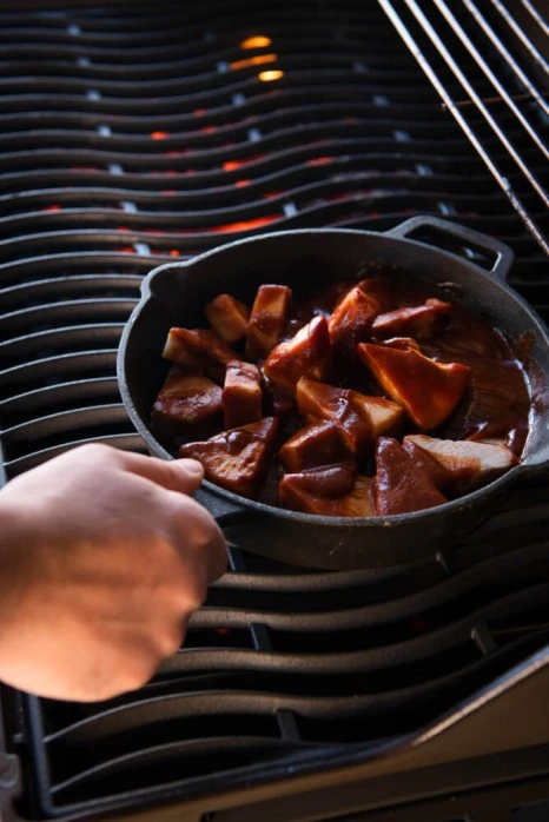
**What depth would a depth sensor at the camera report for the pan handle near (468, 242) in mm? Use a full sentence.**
The pan handle near (468, 242) appears at a camera distance of 681 mm.

